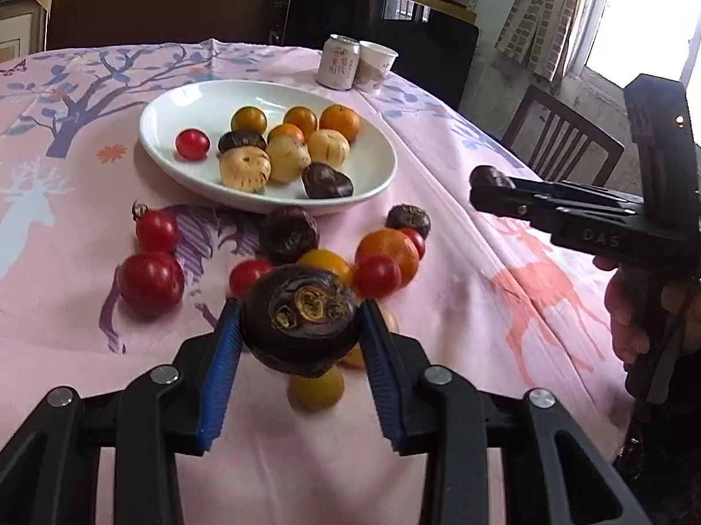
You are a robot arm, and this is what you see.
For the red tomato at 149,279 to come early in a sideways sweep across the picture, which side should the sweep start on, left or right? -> left
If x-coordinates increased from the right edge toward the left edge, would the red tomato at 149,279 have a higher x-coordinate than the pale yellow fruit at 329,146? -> yes
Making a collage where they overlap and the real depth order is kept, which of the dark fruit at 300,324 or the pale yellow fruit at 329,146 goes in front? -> the dark fruit
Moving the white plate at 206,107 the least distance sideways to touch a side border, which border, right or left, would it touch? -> left
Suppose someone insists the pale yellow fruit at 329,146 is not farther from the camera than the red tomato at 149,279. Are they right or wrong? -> wrong
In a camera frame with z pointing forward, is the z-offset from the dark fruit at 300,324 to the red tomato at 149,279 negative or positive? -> positive
